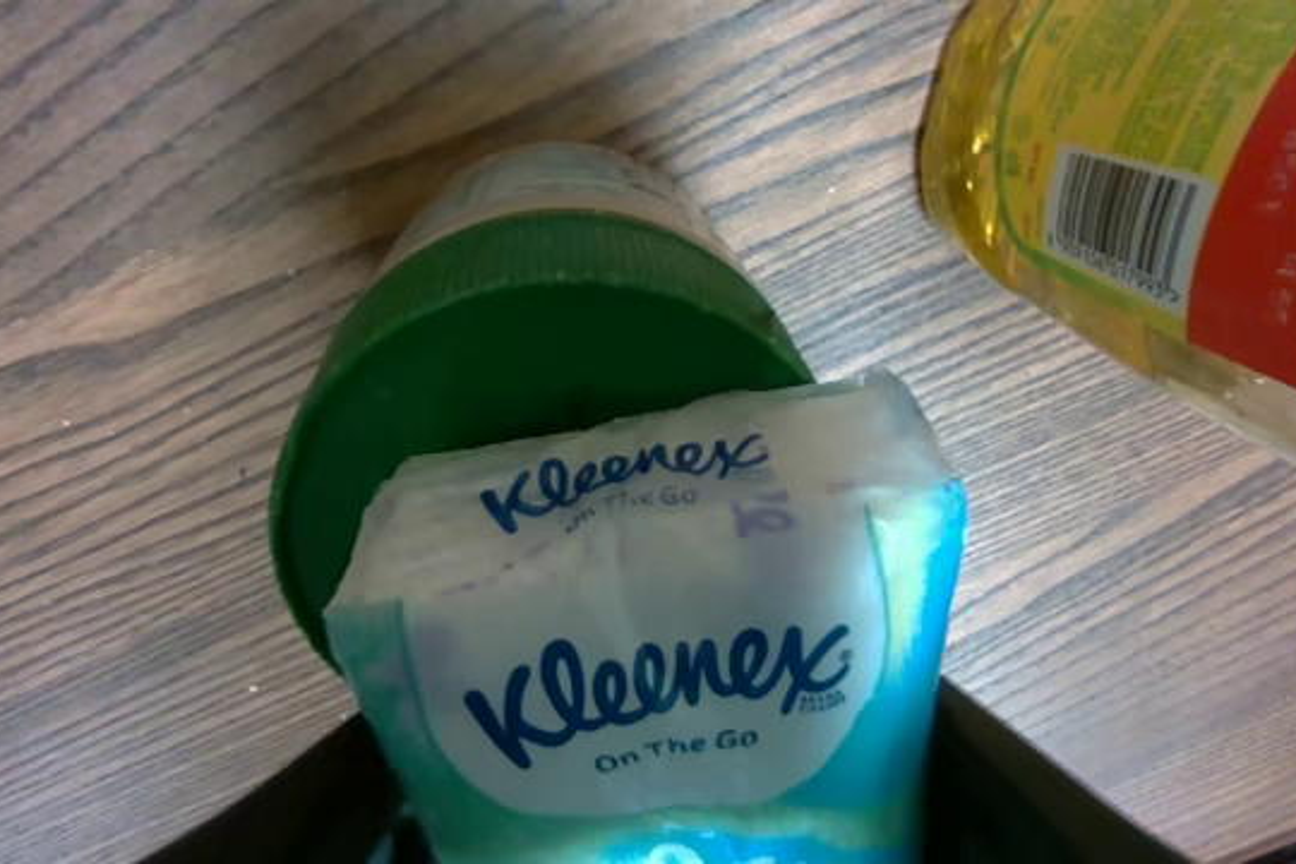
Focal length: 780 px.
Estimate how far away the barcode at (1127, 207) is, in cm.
9.8
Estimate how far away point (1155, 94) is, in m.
0.099
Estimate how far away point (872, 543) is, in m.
0.065
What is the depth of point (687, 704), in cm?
6.8
